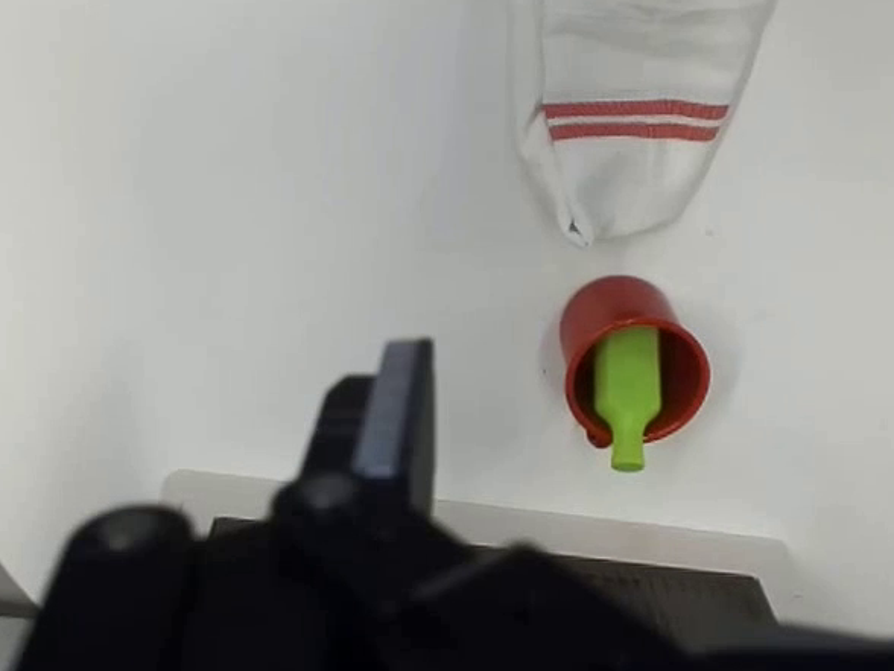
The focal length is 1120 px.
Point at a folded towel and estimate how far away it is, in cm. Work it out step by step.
Position in the image: (636, 63)
Endpoints: (518, 151), (775, 2)
Size in the image = √((775 - 518)² + (151 - 2)²) = 297 px
Physical size ≈ 18.2 cm
Distance = focal length · physical size / size in the image = 1120 · 18.2 / 297 = 68.6 cm
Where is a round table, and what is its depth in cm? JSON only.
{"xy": [189, 168], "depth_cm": 71.9}
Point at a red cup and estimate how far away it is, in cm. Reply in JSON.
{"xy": [613, 306], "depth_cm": 72.2}
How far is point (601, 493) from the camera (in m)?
0.824
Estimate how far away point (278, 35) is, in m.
0.691
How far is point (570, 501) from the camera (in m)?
0.824
